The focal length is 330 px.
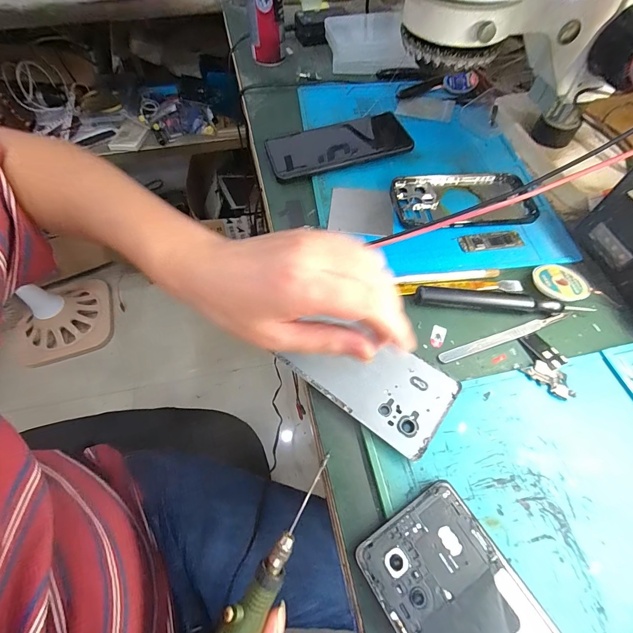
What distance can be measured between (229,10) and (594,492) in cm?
87.4

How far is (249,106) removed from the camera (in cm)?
46.2

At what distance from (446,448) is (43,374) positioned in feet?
4.180

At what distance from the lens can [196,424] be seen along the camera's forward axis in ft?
1.950

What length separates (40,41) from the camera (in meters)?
0.851

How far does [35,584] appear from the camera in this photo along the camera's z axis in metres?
0.229

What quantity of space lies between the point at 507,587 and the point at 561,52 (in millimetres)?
401

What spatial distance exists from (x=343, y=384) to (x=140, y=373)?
1048 millimetres

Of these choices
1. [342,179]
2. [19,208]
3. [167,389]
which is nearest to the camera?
[19,208]

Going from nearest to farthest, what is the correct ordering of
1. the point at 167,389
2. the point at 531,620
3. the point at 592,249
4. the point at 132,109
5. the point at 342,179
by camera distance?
the point at 531,620
the point at 592,249
the point at 342,179
the point at 132,109
the point at 167,389

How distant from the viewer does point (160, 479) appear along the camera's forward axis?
1.326 ft

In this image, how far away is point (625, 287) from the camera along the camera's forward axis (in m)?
0.288

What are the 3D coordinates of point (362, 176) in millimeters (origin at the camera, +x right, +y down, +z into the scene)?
(54, -163, 381)

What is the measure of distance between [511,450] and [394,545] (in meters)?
0.107

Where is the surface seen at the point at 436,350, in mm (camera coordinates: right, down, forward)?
(100, 28, 274)

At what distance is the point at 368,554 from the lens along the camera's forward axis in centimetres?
19.3

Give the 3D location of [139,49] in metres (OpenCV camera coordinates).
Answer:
(-0.518, -0.779, 0.957)

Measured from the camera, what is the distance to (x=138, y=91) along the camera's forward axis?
2.850 feet

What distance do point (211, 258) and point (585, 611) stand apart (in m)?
0.302

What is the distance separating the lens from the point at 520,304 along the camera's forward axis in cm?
28.0

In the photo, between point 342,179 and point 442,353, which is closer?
point 442,353

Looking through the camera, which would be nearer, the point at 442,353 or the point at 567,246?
the point at 442,353

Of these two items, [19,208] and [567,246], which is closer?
[19,208]
